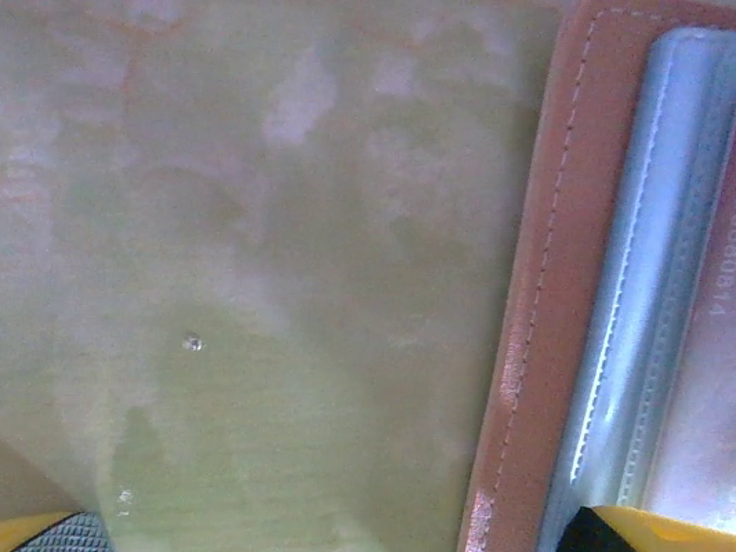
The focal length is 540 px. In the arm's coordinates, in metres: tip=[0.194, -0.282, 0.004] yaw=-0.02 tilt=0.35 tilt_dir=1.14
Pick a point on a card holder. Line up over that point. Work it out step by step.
Card holder: at (627, 447)
Where the gripper would land: (332, 498)
Gap right in the image ≈ 0.045 m
Gap up in the image ≈ 0.013 m
Image right, in the arm's axes = (cos(yaw), sin(yaw)) = (cos(-0.02), sin(-0.02)) = (1.000, -0.020)
Image up, in the arm's axes = (-sin(yaw), cos(yaw)) = (0.020, 1.000)
Move = gap right · image right + gap up · image up = 0.045 · (1.000, -0.020) + 0.013 · (0.020, 1.000) = (0.045, 0.012) m
Goal = tip + move = (0.194, -0.282) + (0.045, 0.012) = (0.239, -0.270) m
Distance to move = √(0.045² + 0.012²) = 0.047 m
Lined up to begin with (within 0.02 m)? 0.047 ≥ 0.02, so no
